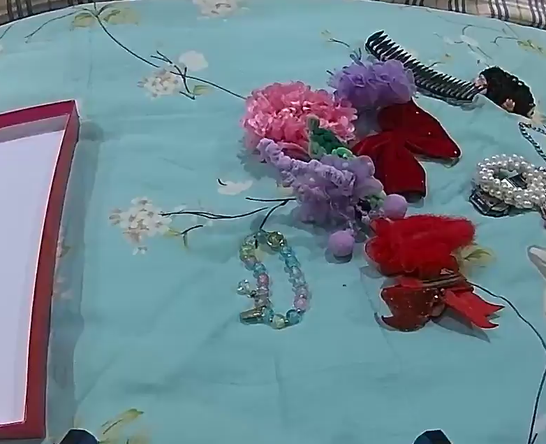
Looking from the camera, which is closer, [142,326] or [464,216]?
[142,326]

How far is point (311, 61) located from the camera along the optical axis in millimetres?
432

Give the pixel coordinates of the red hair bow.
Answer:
(428,272)

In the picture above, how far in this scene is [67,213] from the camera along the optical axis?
301 mm

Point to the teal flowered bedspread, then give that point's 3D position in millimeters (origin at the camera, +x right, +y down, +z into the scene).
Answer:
[204, 384], at (-37, 87, 220)

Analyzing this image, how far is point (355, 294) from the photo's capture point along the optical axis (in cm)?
25.9

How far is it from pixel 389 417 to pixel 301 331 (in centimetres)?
7.3

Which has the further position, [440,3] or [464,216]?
[440,3]

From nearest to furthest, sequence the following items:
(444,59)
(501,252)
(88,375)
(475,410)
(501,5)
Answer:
(475,410) < (88,375) < (501,252) < (444,59) < (501,5)

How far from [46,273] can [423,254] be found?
232 mm

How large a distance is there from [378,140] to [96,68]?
0.955 feet

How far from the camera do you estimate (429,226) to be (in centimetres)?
25.9

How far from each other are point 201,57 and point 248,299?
28.9 cm

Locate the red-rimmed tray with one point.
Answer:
(52, 249)

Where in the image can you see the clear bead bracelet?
(271, 282)

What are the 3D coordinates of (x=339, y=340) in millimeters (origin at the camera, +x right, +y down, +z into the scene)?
(38, 66, 235)

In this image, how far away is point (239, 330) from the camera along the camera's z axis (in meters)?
0.246

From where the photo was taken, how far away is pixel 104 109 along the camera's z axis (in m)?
0.386

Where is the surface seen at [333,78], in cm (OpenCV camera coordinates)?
(5.1, -12.4, 35.5)

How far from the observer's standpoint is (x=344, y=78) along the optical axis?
0.342 m

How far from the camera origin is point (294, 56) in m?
0.437
